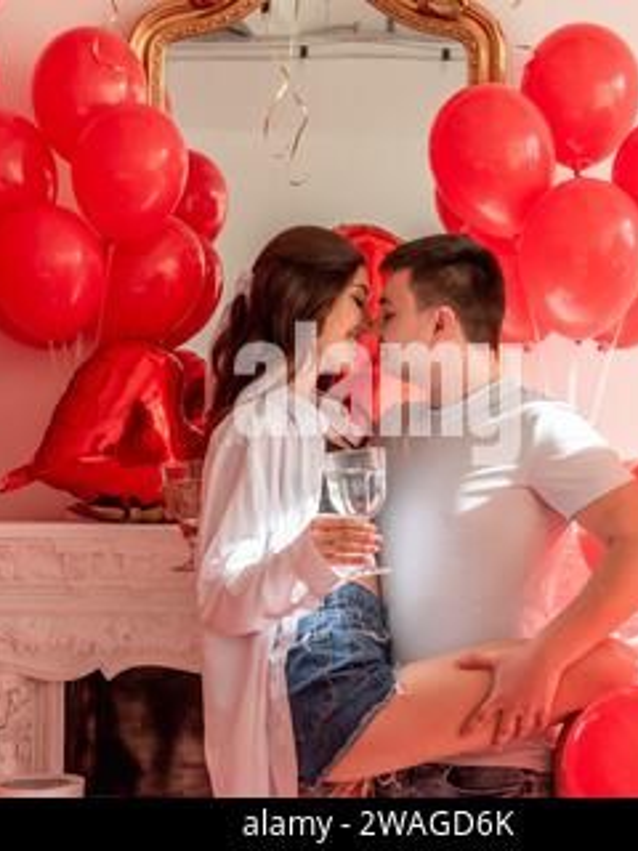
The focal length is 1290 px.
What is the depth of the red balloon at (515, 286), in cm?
249.8
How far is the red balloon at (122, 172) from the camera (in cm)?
242.2
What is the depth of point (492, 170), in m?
2.33
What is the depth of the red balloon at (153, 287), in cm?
257.0
